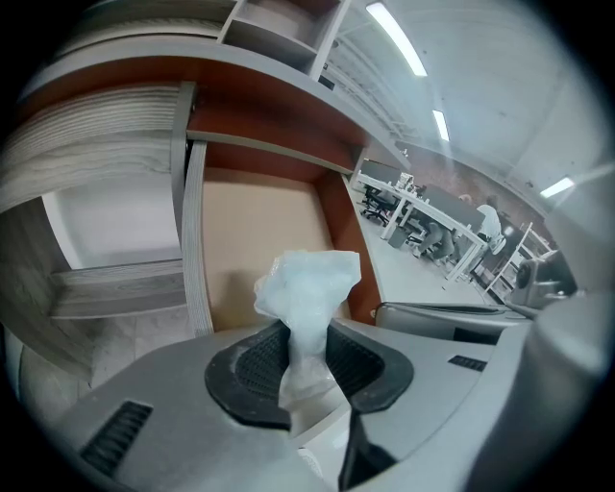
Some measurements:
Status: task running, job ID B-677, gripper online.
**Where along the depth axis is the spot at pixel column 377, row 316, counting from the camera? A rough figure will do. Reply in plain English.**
The distance from the camera to the spot at pixel column 377, row 316 comes out to 0.11 m.

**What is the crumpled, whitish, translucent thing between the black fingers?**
It looks like a crumpled piece of thin plastic, perhaps a bag or wrapping.

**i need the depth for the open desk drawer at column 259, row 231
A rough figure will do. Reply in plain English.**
The scene depth at the open desk drawer at column 259, row 231 is 0.17 m.

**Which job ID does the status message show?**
B-677

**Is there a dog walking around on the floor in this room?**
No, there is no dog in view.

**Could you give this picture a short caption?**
Robot gripper at an open drawer

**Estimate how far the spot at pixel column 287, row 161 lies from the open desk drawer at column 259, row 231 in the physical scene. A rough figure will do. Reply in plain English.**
The vector from the open desk drawer at column 259, row 231 to the spot at pixel column 287, row 161 has a length of 0.11 m.

